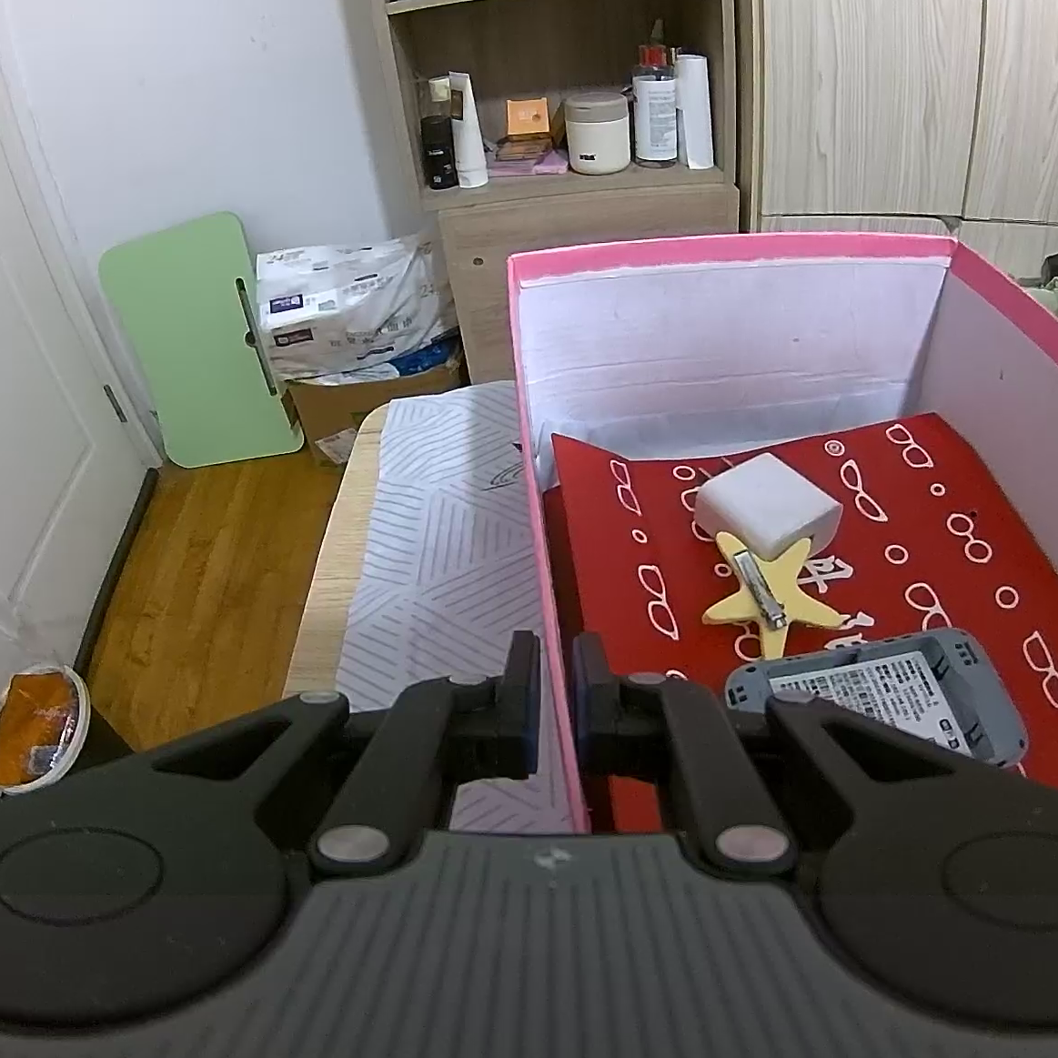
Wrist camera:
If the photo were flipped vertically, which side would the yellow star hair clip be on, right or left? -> Right.
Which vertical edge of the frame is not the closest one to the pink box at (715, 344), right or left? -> Left.
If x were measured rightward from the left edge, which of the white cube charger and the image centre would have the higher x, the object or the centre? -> The object.
